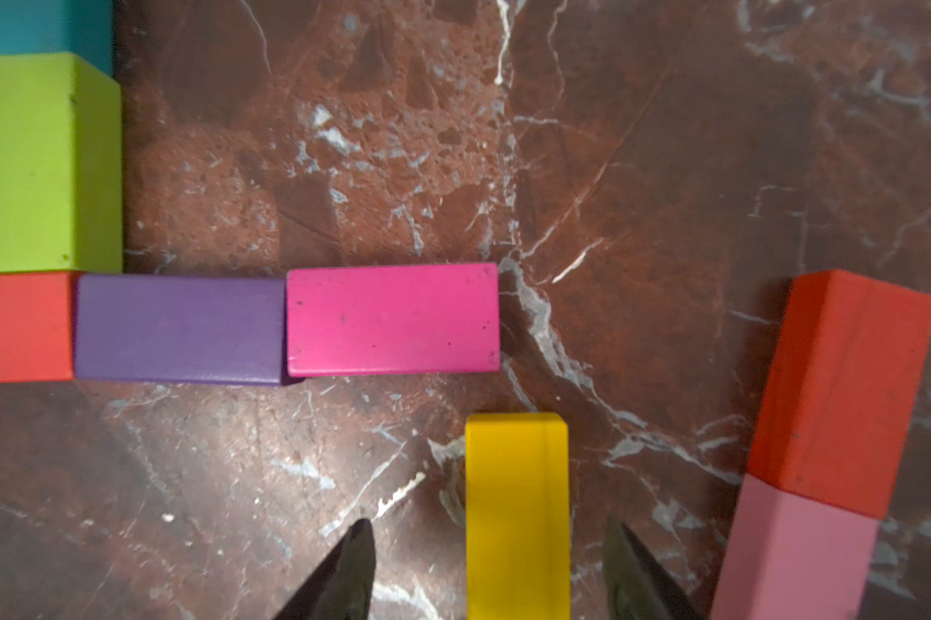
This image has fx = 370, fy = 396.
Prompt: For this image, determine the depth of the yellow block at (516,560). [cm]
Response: 10.2 centimetres

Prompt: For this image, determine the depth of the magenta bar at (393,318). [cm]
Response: 10.3 centimetres

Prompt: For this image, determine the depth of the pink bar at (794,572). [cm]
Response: 10.0 centimetres

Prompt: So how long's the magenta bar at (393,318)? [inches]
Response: 2.4 inches

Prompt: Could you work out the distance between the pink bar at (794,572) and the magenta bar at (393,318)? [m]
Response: 0.128 metres

